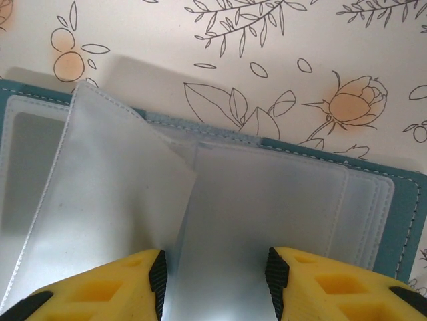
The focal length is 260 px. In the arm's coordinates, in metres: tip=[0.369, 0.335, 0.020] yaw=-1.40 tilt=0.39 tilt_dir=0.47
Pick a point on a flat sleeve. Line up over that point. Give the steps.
Flat sleeve: at (267, 213)
Going straight down, the gripper lands at: (218, 260)
Offset right in the image ≈ 0.017 m
Offset up in the image ≈ 0.017 m
Image right, in the arm's axes = (cos(yaw), sin(yaw)) = (cos(-1.40), sin(-1.40)) = (0.170, -0.985)
Image up, in the arm's axes = (-sin(yaw), cos(yaw)) = (0.985, 0.170)
Move = offset right × image right + offset up × image up = 0.017 × (0.170, -0.985) + 0.017 × (0.985, 0.170) = (0.020, -0.014) m
New position = tip + move = (0.369, 0.335) + (0.020, -0.014) = (0.389, 0.321) m
Distance to move = √(0.020² + (-0.014)²) = 0.024 m
Lined up before the move (within 0.02 m)? 0.024 ≥ 0.02, so no
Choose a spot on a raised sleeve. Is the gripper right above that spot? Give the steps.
Raised sleeve: at (106, 173)
Going straight down, the gripper lands at: (218, 260)
Offset right in the image ≈ -0.036 m
Offset up in the image ≈ 0.032 m
Image right, in the arm's axes = (cos(yaw), sin(yaw)) = (cos(-1.40), sin(-1.40)) = (0.170, -0.985)
Image up, in the arm's axes = (-sin(yaw), cos(yaw)) = (0.985, 0.170)
Move = offset right × image right + offset up × image up = -0.036 × (0.170, -0.985) + 0.032 × (0.985, 0.170) = (0.025, 0.041) m
New position = tip + move = (0.369, 0.335) + (0.025, 0.041) = (0.394, 0.376) m
Distance to move = √(0.025² + 0.041²) = 0.048 m
Lined up (within 0.02 m)? 0.048 ≥ 0.02, so no
